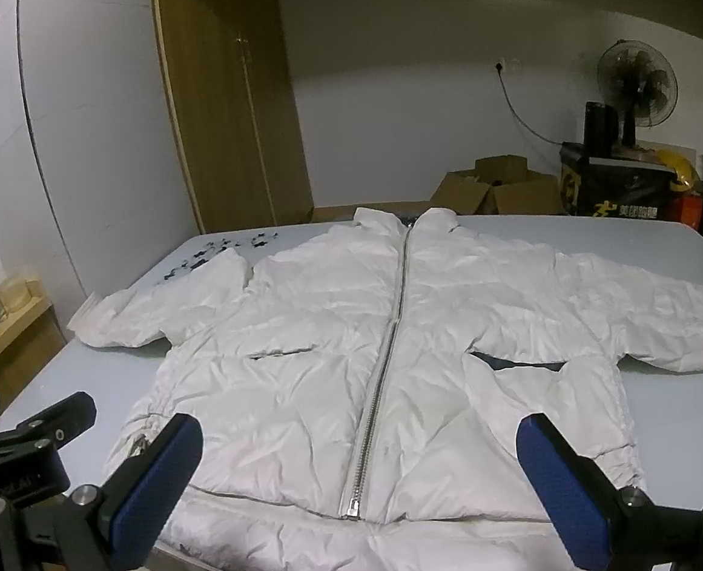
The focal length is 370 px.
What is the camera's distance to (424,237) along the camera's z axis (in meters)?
0.687

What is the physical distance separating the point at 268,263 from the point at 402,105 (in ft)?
4.761

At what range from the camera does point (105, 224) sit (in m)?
0.831

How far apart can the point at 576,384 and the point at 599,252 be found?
41.4 cm

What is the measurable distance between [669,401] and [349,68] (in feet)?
6.415

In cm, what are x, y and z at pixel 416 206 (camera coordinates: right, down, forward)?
(34.5, -42.9, 196.0)

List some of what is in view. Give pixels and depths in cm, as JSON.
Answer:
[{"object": "white jacket", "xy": [393, 358], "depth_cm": 38.5}]

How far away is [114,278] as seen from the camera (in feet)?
2.852

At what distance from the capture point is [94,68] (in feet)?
2.302

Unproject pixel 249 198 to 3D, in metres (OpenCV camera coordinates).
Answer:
(-0.431, -0.370, 1.510)

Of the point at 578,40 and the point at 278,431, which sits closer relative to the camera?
the point at 278,431

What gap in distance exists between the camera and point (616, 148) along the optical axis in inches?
51.61

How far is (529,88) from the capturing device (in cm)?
153.2

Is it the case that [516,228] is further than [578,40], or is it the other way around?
[578,40]

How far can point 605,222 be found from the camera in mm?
692

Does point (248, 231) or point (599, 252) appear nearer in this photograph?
point (599, 252)

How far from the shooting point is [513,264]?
531 millimetres

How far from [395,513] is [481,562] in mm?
74
